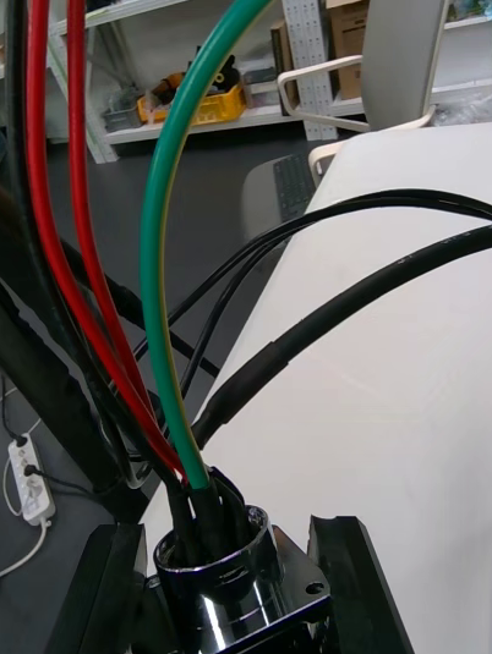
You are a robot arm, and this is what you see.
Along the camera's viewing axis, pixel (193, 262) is 79.4 inches out.
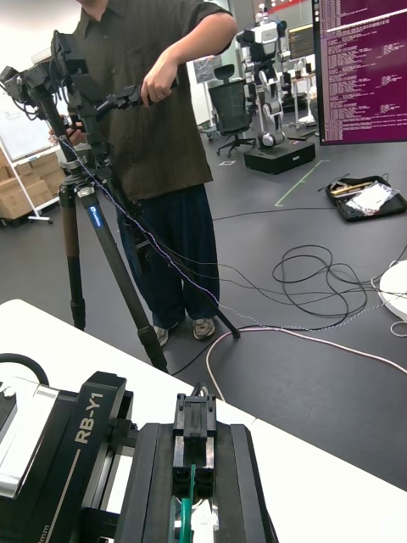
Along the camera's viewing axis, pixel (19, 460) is 4.8 inches out.
